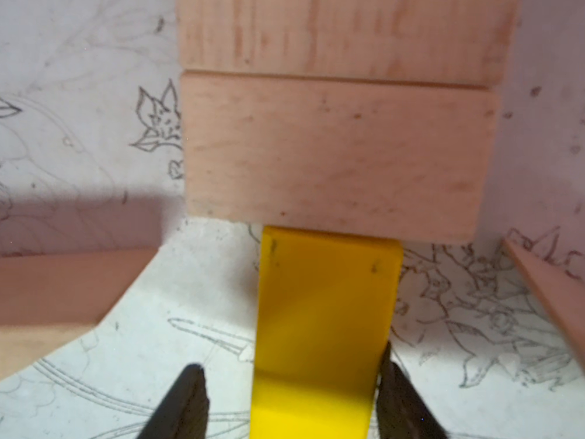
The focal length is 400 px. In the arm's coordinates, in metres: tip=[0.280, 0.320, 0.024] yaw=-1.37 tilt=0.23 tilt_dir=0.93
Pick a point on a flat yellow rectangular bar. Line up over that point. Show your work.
Flat yellow rectangular bar: pixel (320, 335)
Spot straight below the gripper: (292, 388)
Offset right in the picture ≈ 0.006 m
Offset up in the picture ≈ 0.016 m
Picture right, in the arm's axes = (cos(yaw), sin(yaw)) = (cos(-1.37), sin(-1.37)) = (0.199, -0.980)
Picture up, in the arm's axes = (-sin(yaw), cos(yaw)) = (0.980, 0.199)
Move = offset right · picture right + offset up · picture up = 0.006 · (0.199, -0.980) + 0.016 · (0.980, 0.199) = (0.017, -0.003) m
Goal = tip + move = (0.280, 0.320) + (0.017, -0.003) = (0.297, 0.317) m
Length of the move = √(0.017² + (-0.003)²) = 0.017 m
Lined up to begin with (within 0.02 m)? 0.017 < 0.02, so yes
